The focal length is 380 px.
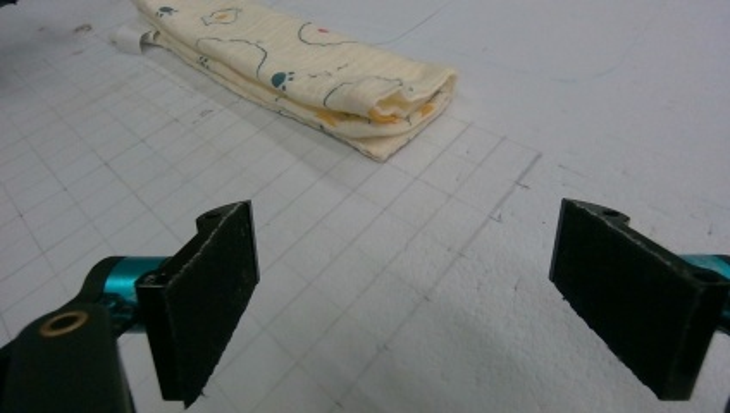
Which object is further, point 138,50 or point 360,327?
point 138,50

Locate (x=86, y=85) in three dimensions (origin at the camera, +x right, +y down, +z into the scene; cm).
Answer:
(-21.3, -9.3, 28.5)

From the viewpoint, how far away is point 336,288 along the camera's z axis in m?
0.147

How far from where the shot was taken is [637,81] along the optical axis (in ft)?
0.672

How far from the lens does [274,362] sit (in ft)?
0.431

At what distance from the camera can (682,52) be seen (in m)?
0.217

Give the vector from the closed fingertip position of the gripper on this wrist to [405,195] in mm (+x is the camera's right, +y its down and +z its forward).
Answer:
(10, -11, 61)

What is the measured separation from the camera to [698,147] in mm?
170

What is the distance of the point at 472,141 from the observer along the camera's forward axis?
0.624 feet

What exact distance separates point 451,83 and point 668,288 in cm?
16.0

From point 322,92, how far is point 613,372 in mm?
164

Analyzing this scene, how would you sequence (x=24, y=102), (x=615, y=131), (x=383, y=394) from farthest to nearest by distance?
(x=24, y=102) > (x=615, y=131) > (x=383, y=394)

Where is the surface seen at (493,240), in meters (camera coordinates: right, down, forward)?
(0.052, 0.014, 0.152)

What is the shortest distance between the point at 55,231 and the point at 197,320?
0.558 ft

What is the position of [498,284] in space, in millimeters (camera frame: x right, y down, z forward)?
(50, 29, 139)

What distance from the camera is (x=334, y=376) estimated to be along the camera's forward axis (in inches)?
4.95

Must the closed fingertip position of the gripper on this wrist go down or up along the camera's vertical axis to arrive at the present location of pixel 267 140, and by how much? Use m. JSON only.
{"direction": "up", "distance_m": 0.044}

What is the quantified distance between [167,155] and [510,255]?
0.190 m

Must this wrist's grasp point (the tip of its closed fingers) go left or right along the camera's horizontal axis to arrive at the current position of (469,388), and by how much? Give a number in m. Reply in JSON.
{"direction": "right", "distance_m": 0.024}

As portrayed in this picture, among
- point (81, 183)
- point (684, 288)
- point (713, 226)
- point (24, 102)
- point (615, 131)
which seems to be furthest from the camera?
point (24, 102)

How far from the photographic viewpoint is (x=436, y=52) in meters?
0.250

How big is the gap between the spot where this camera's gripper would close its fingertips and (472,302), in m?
0.048

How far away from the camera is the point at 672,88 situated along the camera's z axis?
0.198 m

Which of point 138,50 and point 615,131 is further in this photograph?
point 138,50

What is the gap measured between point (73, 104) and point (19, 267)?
14.7 cm

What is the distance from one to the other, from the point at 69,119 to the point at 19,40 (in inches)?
7.66

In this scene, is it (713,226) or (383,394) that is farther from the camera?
(713,226)
